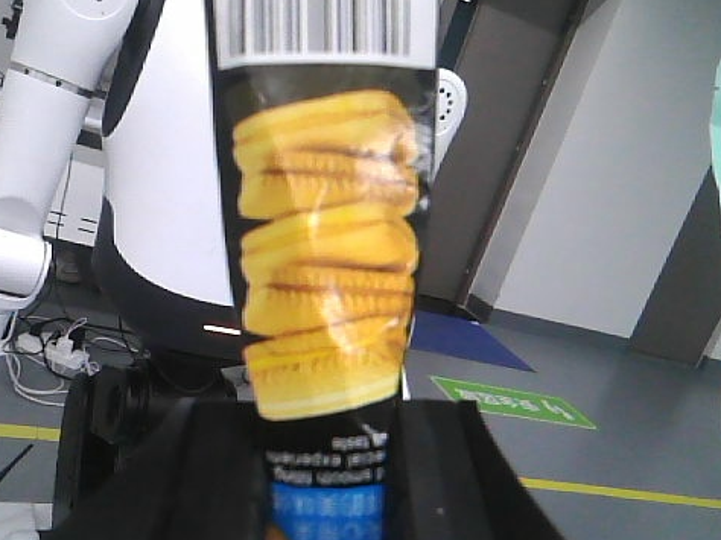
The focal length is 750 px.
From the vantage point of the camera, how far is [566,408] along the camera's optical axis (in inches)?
138.29

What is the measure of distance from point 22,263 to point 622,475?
2.736 meters

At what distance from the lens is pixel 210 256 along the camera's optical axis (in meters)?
0.749

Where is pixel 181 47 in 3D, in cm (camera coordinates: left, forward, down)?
(17.1, 71.6, -21.3)

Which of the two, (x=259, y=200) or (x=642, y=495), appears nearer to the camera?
(x=259, y=200)

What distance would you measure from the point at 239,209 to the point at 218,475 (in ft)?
0.105

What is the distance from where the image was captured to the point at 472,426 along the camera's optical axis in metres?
0.101

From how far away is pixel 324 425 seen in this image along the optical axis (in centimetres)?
9.2

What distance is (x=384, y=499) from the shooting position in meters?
0.094

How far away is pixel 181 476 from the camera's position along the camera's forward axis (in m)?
0.090

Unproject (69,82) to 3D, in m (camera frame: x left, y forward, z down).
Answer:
(0.281, 0.719, -0.181)

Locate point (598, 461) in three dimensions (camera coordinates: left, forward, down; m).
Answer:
(-0.926, 3.030, 0.748)

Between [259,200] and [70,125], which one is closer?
[259,200]

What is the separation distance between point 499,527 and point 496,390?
3.446m

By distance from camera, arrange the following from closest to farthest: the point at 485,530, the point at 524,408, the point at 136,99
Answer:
the point at 485,530 < the point at 136,99 < the point at 524,408

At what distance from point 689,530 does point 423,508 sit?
295.9 centimetres

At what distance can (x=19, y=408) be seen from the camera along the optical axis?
1906 millimetres

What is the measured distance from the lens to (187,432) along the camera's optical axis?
0.319 ft

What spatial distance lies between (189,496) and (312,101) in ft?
0.157

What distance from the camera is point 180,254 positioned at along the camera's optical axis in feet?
2.433

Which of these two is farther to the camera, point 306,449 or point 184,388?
point 184,388

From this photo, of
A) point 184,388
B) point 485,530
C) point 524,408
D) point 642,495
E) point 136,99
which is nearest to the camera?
point 485,530
